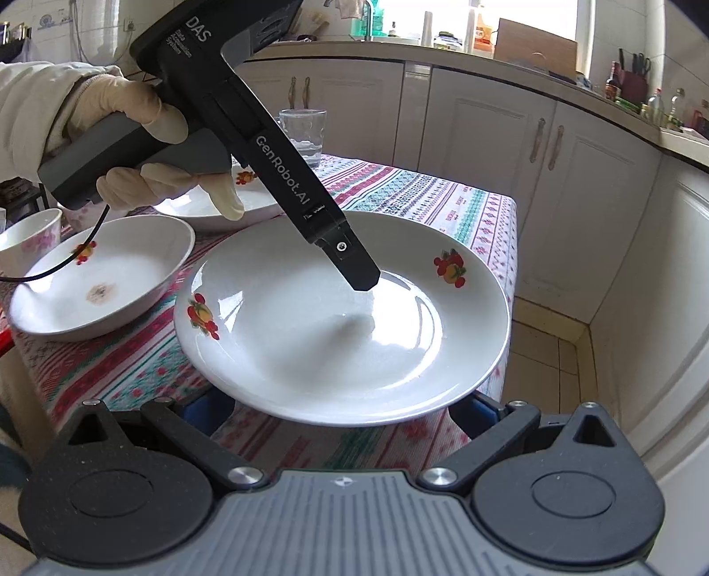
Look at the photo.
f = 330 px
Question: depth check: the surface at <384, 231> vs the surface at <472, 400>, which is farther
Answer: surface at <384, 231>

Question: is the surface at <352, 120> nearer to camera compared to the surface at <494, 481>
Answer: No

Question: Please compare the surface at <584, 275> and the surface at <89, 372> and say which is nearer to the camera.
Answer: surface at <89, 372>

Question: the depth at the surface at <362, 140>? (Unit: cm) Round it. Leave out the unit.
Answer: 100

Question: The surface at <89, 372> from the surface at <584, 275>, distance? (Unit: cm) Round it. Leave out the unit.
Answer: 118

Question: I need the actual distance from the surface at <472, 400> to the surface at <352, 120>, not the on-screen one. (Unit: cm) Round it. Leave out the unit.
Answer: 107

